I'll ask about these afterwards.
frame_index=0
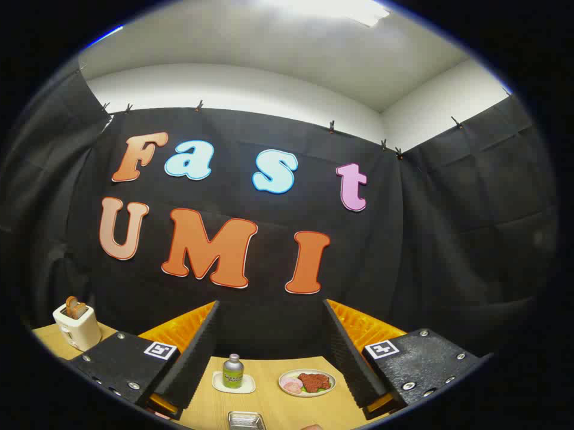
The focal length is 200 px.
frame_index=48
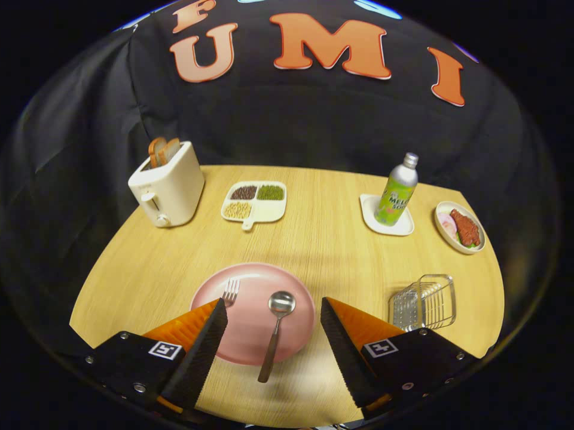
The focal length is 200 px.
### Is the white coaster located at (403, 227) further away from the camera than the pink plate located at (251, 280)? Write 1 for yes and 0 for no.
1

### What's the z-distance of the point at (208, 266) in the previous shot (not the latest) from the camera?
About 67.9 cm

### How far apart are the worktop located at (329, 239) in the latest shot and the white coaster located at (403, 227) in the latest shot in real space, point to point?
About 20.1 cm

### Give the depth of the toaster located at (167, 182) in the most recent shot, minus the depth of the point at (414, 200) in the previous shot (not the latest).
-54.4 cm

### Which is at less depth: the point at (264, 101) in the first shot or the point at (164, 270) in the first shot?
The point at (164, 270) in the first shot

